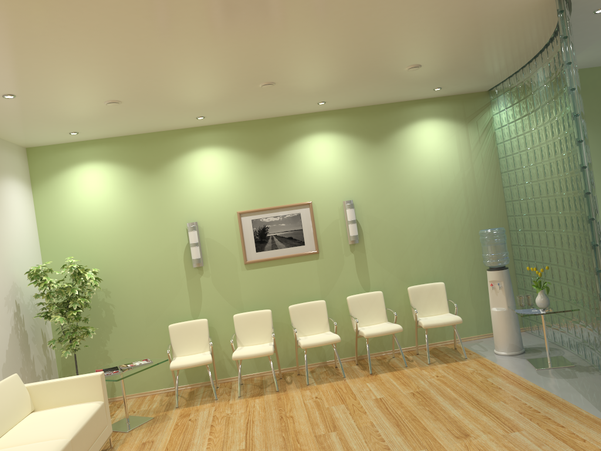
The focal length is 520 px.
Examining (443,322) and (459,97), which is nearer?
(443,322)

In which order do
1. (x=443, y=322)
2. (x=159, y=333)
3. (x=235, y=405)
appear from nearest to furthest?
1. (x=235, y=405)
2. (x=443, y=322)
3. (x=159, y=333)

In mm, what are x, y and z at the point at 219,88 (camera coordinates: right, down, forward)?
(-812, -1373, 5236)

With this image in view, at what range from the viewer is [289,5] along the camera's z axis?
352 centimetres

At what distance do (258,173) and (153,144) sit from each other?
1404mm

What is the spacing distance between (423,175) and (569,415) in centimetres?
361

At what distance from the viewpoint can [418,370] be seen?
20.0ft

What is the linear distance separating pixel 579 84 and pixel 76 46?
3813mm

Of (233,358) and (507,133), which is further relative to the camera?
(507,133)

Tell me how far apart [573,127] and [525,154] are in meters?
1.62

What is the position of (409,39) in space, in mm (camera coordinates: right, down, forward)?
(958, -1630, 4553)

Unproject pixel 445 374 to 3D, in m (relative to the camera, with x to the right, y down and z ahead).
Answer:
(1.62, 1.66, 5.80)

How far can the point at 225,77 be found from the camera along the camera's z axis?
4878 mm

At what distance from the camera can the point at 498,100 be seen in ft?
22.8

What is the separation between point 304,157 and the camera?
6.92m

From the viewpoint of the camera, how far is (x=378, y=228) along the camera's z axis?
7.00 meters

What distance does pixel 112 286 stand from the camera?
6.67 metres

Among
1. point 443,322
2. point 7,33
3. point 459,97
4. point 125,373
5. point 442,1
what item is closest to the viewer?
point 7,33

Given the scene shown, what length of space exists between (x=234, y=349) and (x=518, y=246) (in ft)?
13.0

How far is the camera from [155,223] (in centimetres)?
673

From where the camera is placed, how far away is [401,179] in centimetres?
704

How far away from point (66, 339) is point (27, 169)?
7.32 ft

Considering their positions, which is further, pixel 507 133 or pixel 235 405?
pixel 507 133
